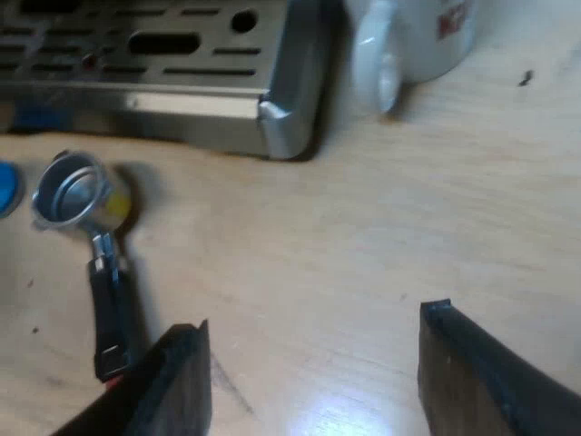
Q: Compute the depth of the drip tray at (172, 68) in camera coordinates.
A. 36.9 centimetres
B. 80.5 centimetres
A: A.
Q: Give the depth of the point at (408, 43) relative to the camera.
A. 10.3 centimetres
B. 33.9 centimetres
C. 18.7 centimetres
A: B.
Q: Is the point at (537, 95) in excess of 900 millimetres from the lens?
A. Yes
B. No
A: B.
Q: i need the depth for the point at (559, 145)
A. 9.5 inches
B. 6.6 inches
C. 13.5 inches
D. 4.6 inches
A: C.
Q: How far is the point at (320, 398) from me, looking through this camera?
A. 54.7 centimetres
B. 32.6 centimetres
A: B.
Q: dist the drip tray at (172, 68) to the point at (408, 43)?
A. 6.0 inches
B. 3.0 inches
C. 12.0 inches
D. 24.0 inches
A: A.
